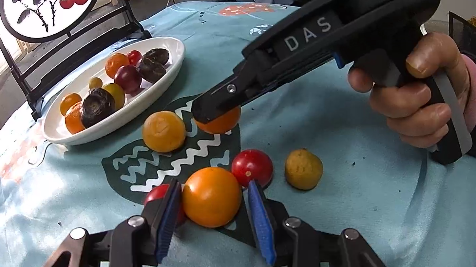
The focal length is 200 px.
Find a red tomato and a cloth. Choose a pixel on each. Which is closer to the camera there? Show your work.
Red tomato: at (252, 167), depth ≈ 12.6 cm
Cloth: at (345, 220), depth ≈ 10.4 cm
Depths: 10.4 < 12.6
Closer: cloth
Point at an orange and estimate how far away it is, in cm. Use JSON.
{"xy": [211, 202], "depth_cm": 10.9}
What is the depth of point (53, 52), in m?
0.349
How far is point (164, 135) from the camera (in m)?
0.168
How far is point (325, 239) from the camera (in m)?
0.067
